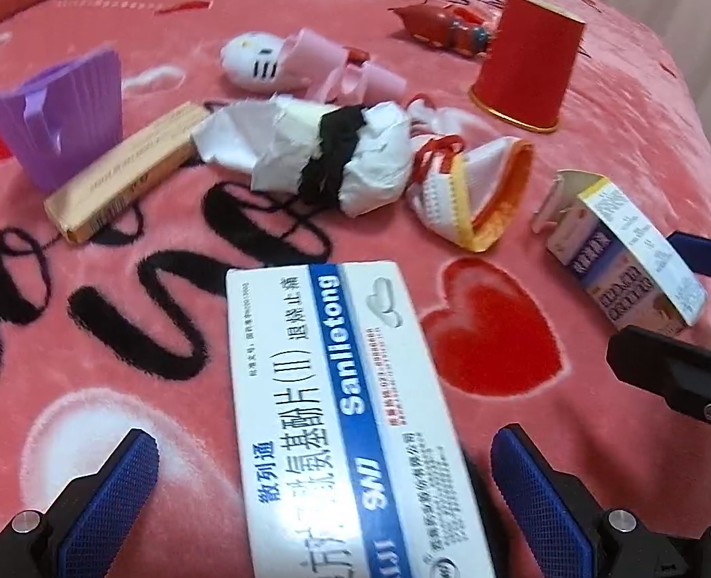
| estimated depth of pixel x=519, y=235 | 0.178 m |
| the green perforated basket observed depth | not in the image |
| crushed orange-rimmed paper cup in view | 1 |
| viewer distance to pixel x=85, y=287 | 0.134 m |
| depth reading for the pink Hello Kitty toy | 0.184 m |
